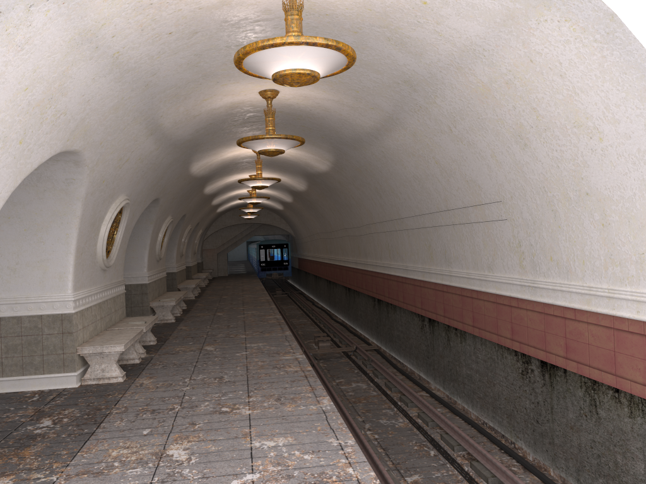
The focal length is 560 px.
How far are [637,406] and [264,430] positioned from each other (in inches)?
134

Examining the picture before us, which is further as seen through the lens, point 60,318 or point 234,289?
point 234,289

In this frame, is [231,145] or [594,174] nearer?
[594,174]

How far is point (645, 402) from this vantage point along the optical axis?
495 centimetres

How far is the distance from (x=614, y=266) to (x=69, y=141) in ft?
17.6

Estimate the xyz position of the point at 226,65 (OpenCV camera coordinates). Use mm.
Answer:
(-1155, -2124, 6715)

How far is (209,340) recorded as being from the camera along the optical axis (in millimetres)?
10564

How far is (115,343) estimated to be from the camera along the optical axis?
763cm

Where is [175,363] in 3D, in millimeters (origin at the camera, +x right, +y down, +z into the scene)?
(-2259, 1864, 8543)

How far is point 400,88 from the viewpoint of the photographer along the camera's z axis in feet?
22.5

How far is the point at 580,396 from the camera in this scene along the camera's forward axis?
5.90 meters

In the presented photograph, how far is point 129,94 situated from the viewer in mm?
6026

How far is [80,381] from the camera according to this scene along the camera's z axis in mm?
7525

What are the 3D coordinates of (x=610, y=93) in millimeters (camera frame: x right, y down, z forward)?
(2220, -1145, 4313)

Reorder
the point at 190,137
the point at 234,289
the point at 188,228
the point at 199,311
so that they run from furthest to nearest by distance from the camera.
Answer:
the point at 234,289 → the point at 188,228 → the point at 199,311 → the point at 190,137

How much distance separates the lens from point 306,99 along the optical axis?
338 inches

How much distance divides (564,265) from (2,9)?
212 inches

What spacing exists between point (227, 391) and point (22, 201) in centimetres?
345

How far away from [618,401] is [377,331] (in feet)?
31.4

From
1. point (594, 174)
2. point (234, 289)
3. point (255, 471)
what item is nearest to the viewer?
point (255, 471)

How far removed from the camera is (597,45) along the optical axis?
4.09 meters

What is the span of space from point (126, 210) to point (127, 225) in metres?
1.04

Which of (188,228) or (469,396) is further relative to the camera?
(188,228)
